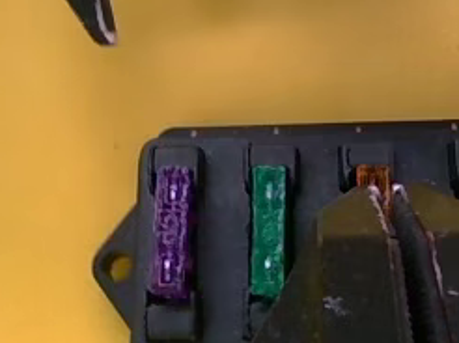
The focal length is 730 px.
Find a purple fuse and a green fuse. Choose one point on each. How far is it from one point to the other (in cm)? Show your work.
Purple fuse: at (170, 271), depth ≈ 10.2 cm
Green fuse: at (267, 271), depth ≈ 10.3 cm
Difference in the image plane ≈ 1.3 cm
Depth difference = 10.3 − 10.2 = 0.1 cm
Distance = √(difference in the image plane² + depth difference²) = √(1.3² + 0.1²) = 1.3 cm
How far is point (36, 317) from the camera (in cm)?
12.5
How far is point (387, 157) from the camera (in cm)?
11.1
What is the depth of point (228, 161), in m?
0.113
